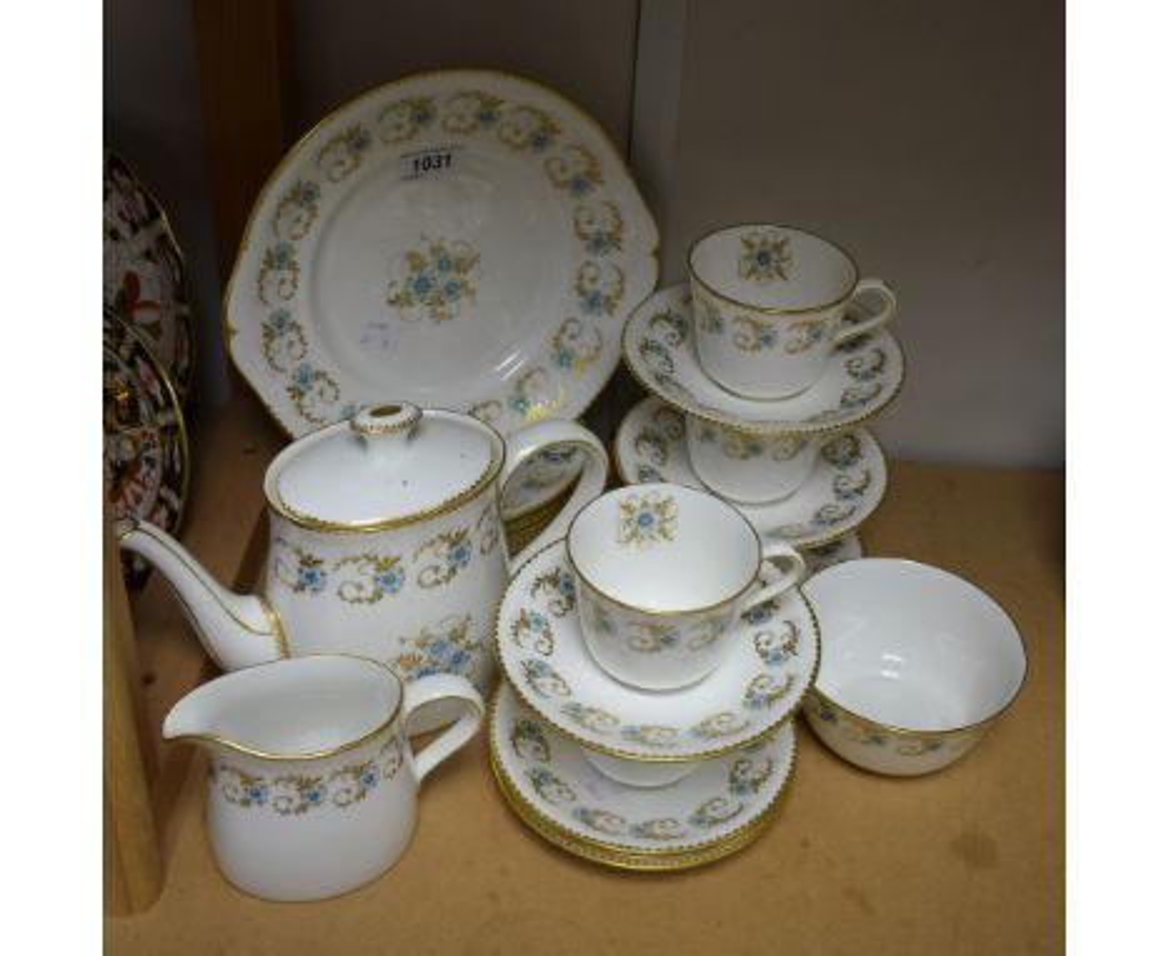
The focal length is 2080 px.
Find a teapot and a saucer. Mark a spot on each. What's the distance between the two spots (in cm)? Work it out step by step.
Teapot: at (376, 544), depth ≈ 90.8 cm
Saucer: at (651, 714), depth ≈ 91.6 cm
Offset across the image ≈ 14.2 cm
Depth offset = 91.6 - 90.8 = 0.8 cm
Distance = sqrt(offset across the image^2 + depth offset^2) = sqrt(14.2^2 + 0.8^2) = 14.2 cm
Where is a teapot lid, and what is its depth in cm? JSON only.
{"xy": [384, 469], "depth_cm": 94.4}
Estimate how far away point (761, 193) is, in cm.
107.7
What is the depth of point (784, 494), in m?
1.03
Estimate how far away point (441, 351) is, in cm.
107.6
